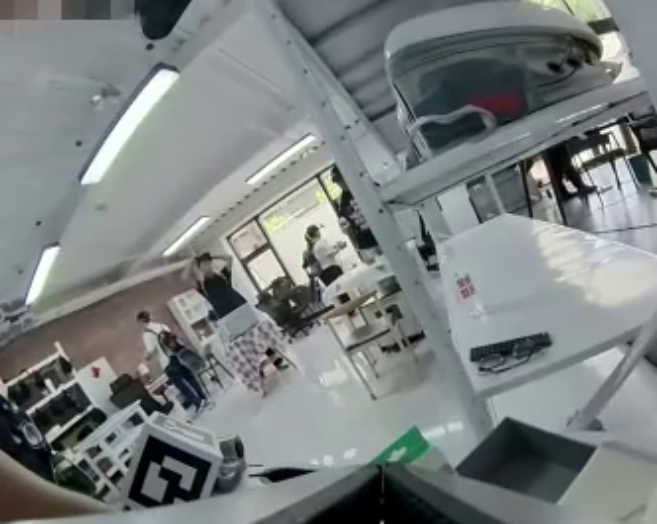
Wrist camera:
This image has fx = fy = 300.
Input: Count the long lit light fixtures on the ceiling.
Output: There are four long lit light fixtures on the ceiling.
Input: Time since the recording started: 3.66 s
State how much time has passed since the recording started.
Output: 3.66 s have passed since the recording started.
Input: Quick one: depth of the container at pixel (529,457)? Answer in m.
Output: 0.24
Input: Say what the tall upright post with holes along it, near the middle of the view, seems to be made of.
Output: The post seems to be made of painted metal.
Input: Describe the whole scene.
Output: This is a tilted view of a bright indoor workspace with a glossy floor, white tables and several people in the background. A dark keyboard lies on a white surface at the right, below a shelf holding a large clear-sided case. A cube with a black-and-white square pattern and an open grey box are near the bottom.
